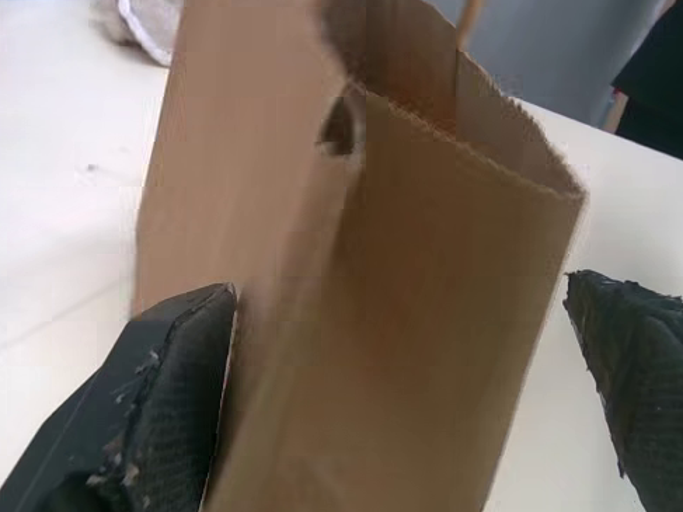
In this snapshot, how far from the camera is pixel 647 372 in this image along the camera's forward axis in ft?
0.24

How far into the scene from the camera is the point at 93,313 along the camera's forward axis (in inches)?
9.66

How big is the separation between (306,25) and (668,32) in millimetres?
967

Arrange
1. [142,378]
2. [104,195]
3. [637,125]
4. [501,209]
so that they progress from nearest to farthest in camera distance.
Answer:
[142,378]
[501,209]
[104,195]
[637,125]

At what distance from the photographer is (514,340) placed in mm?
98

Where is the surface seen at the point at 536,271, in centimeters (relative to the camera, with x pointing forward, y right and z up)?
(9.3, 3.3, -0.3)

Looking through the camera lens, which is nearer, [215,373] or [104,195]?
[215,373]

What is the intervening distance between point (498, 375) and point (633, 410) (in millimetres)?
26

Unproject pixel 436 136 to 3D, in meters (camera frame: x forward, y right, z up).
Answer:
(0.079, 0.014, 0.017)

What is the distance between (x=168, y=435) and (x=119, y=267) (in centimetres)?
22.3

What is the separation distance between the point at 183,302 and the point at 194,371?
1.1 cm

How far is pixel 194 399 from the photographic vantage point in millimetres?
76

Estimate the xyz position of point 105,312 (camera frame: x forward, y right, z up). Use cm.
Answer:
(24.7, -10.4, -2.5)

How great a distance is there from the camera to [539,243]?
91 millimetres

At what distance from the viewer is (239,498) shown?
0.08 metres

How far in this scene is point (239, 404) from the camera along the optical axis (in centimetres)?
8.5

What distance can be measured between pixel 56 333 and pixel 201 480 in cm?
18.4

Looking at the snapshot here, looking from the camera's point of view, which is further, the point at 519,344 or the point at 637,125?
the point at 637,125

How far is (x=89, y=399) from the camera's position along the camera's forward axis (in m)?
0.06

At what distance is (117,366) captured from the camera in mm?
68

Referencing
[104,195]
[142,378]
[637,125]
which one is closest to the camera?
[142,378]

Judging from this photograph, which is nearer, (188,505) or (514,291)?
(188,505)
